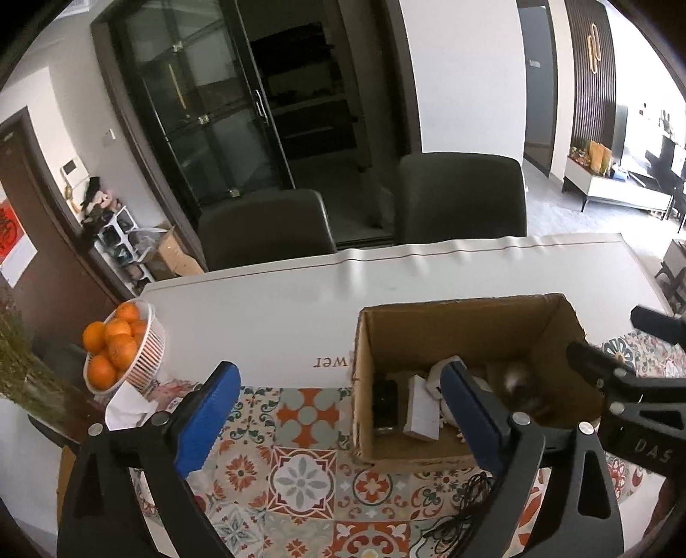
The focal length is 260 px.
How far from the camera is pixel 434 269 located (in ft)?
1.569

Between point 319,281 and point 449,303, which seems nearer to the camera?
point 449,303

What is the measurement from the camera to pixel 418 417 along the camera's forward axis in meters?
0.275

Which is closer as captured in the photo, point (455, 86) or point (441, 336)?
point (441, 336)

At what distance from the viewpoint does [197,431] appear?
6.9 cm

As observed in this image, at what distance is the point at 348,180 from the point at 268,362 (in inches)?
91.47

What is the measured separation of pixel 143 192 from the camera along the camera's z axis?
1.262 meters

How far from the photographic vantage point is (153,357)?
429mm

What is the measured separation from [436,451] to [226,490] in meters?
0.298

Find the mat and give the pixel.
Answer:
[299,472]

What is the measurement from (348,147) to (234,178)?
6.352 feet

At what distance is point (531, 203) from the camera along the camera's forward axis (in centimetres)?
174.3

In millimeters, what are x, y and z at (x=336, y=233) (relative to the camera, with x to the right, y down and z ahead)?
(-26, -413, 1848)

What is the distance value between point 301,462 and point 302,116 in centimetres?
320.0

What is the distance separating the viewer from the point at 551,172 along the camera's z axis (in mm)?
1913

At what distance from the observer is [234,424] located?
1.148 feet

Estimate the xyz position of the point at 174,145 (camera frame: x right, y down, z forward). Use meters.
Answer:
(-0.989, -0.874, 1.164)

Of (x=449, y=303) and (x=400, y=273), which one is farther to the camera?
(x=400, y=273)
